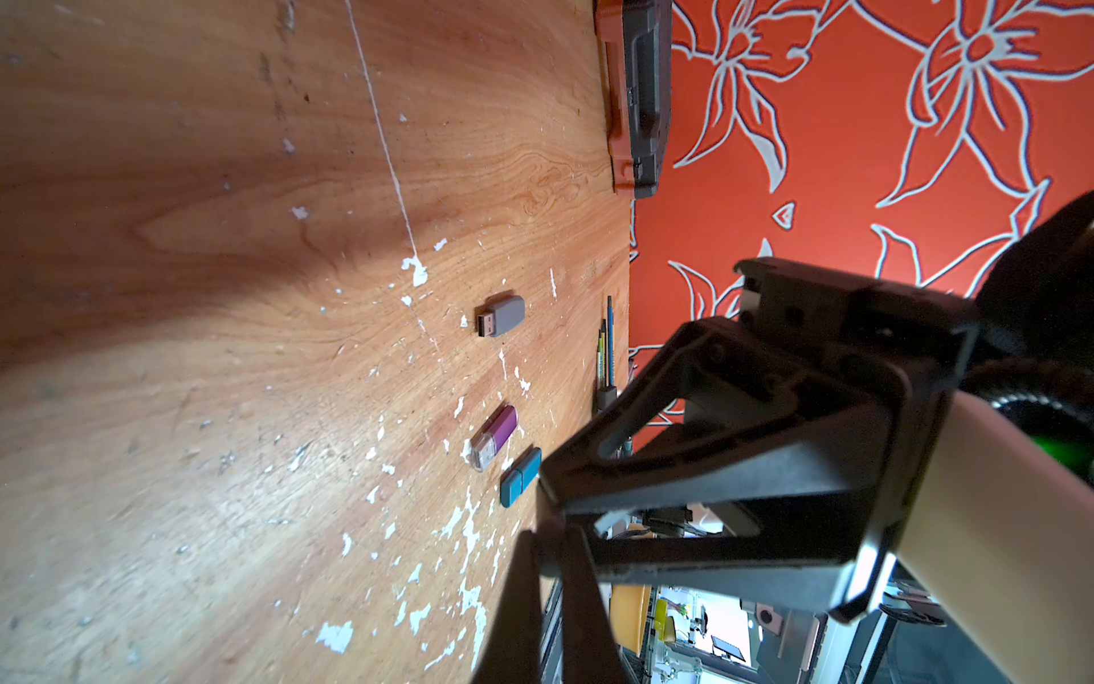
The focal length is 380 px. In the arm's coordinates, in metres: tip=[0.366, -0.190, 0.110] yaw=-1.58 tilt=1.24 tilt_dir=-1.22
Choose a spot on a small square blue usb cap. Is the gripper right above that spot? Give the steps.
Small square blue usb cap: pixel (522, 473)
Going straight down, the gripper lands at: (297, 483)
Error right in the picture ≈ 0.161 m
Error up in the picture ≈ -0.072 m (measured in the arm's xy plane; from this camera angle, the point appears above the landing spot)
Picture right, in the arm's axes = (cos(yaw), sin(yaw)) = (cos(-1.58), sin(-1.58)) = (-0.009, -1.000)
Picture up, in the arm's axes = (-sin(yaw), cos(yaw)) = (1.000, -0.009)
Move = error right × picture right + error up × picture up = 0.161 × (-0.009, -1.000) + (-0.072) × (1.000, -0.009) = (-0.073, -0.160) m
Goal = tip + move = (0.366, -0.190) + (-0.073, -0.160) = (0.293, -0.350) m
Distance to move = √((-0.073)² + (-0.160)²) = 0.176 m
Lined up (within 0.02 m)? 0.176 ≥ 0.02, so no
